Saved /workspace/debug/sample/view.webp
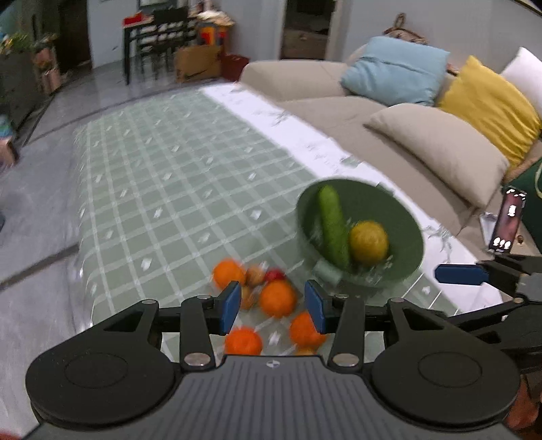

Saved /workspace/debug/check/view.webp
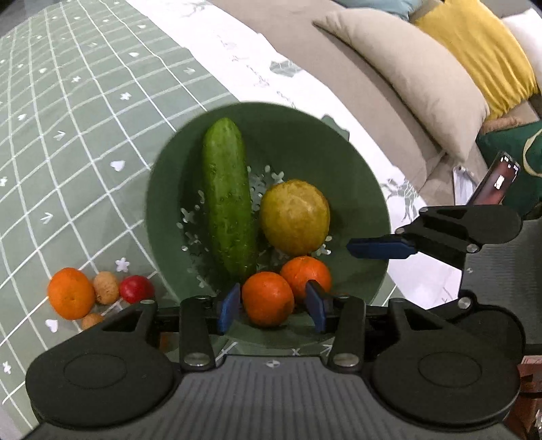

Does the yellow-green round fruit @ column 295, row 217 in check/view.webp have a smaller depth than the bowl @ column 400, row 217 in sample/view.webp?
Yep
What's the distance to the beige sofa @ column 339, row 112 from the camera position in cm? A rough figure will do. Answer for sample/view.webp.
78 cm
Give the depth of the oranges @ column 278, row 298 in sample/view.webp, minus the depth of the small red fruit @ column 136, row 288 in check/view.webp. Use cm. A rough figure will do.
11 cm
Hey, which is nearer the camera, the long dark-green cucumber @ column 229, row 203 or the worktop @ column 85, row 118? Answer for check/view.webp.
The long dark-green cucumber
